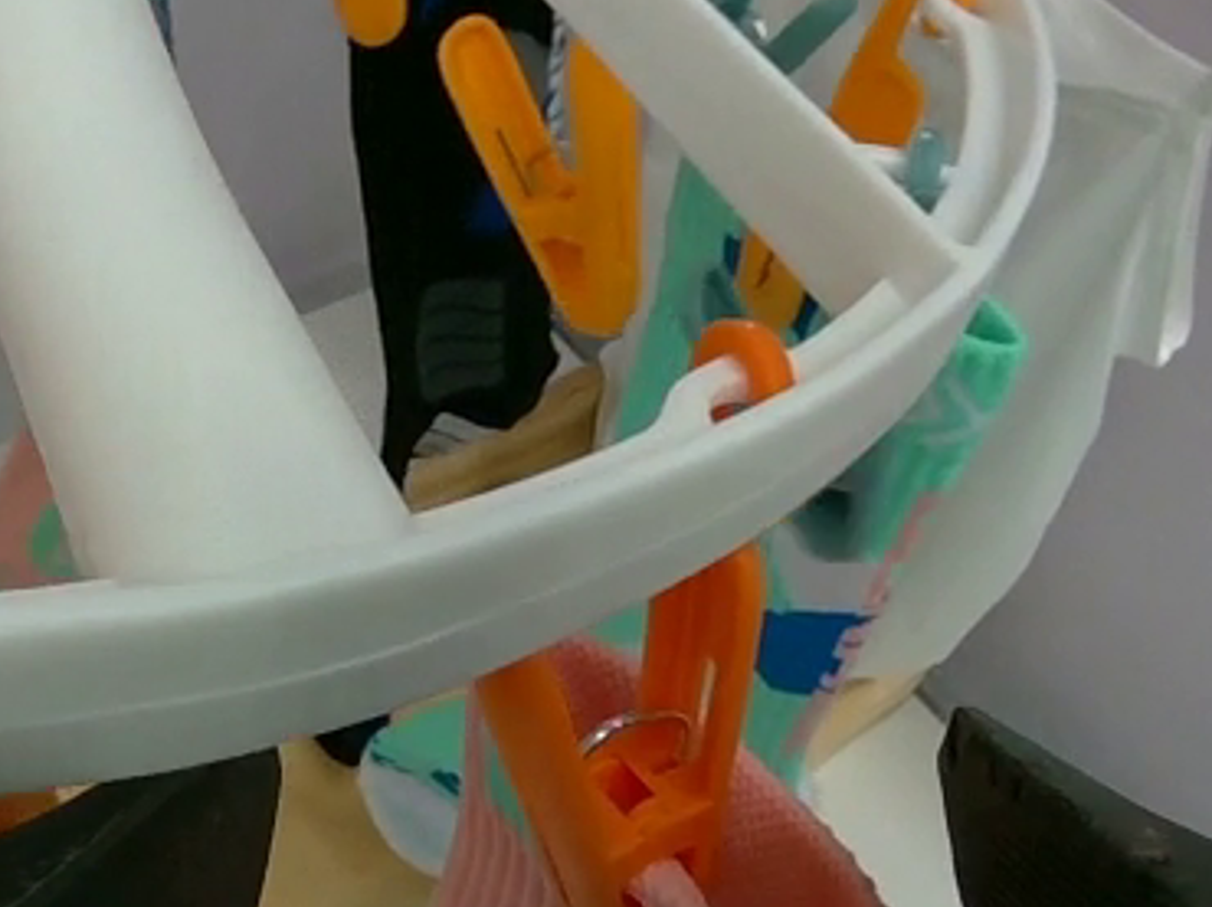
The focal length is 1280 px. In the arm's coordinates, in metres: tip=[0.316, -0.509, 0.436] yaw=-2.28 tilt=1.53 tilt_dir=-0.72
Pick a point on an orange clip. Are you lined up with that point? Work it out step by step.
Orange clip: pixel (653, 758)
Where the gripper would land if lowered vertically: (594, 743)
Offset right in the picture ≈ 0.004 m
Offset up in the picture ≈ -0.007 m
Picture right, in the arm's axes = (cos(yaw), sin(yaw)) = (cos(-2.28), sin(-2.28)) = (-0.651, -0.759)
Picture up, in the arm's axes = (-sin(yaw), cos(yaw)) = (0.759, -0.651)
Move = offset right × picture right + offset up × picture up = 0.004 × (-0.651, -0.759) + (-0.007) × (0.759, -0.651) = (-0.008, 0.002) m
Goal = tip + move = (0.316, -0.509) + (-0.008, 0.002) = (0.308, -0.507) m
Length of the move = √((-0.008)² + 0.002²) = 0.008 m
Lined up (within 0.02 m)? 0.008 < 0.02, so yes
